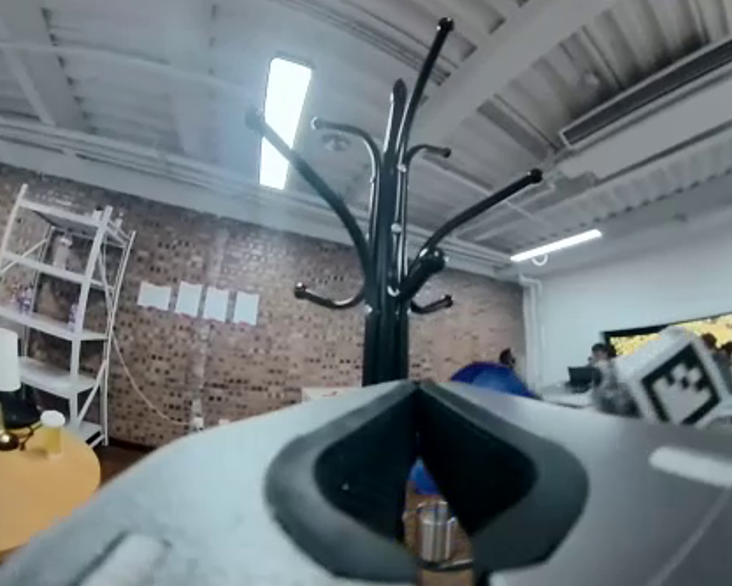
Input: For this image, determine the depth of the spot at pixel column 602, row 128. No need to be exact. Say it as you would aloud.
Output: three feet
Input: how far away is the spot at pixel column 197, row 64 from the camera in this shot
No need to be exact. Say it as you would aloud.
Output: four feet
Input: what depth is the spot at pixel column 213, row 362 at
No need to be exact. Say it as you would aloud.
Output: seven feet
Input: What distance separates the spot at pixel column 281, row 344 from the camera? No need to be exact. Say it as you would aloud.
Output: eight feet
